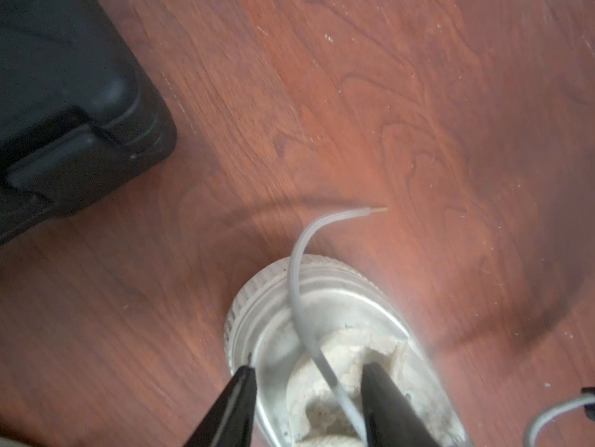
camera distance difference the point at (x=27, y=223) vs the black plastic case seen at (x=37, y=116): 2.4 centimetres
